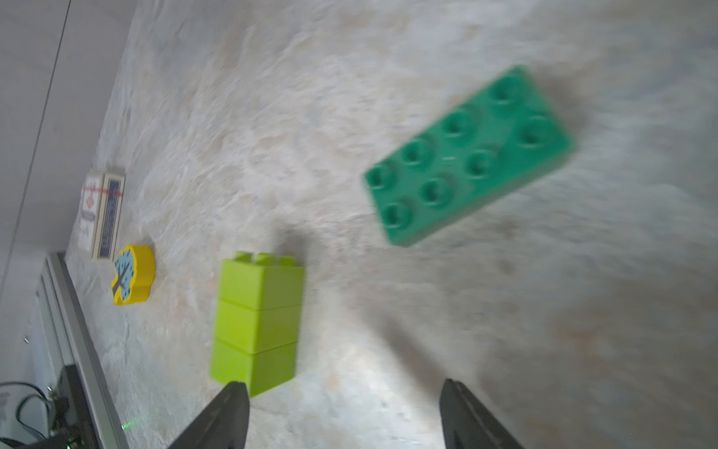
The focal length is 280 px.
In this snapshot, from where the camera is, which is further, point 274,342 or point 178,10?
point 178,10

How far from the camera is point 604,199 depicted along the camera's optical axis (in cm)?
9.5

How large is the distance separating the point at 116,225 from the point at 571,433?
407 millimetres

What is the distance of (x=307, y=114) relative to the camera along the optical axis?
16.7 cm

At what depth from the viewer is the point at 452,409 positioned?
85mm

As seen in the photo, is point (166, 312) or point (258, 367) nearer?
point (258, 367)

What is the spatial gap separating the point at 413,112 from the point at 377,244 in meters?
0.060

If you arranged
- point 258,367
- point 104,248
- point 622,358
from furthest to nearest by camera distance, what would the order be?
point 104,248 → point 258,367 → point 622,358

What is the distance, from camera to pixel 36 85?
1.133 ft

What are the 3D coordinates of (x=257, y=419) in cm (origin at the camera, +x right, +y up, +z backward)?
(-6.1, -10.9, -16.1)

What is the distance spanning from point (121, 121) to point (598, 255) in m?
0.457

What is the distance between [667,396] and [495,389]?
0.044m

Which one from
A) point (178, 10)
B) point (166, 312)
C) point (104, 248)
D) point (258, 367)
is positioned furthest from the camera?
point (104, 248)

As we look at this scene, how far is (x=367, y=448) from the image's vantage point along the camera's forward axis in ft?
0.414

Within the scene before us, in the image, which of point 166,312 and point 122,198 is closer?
point 166,312

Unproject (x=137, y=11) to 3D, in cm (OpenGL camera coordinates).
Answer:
(-27.6, 24.6, -33.7)

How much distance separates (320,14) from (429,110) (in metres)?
0.098

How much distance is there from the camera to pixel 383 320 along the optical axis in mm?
129

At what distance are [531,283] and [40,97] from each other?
57.6 centimetres

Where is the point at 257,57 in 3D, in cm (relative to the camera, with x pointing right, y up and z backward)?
(-7.3, 11.1, -19.8)

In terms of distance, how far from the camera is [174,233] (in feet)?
0.769

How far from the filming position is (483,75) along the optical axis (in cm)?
11.9

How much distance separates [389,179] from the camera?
11.0cm
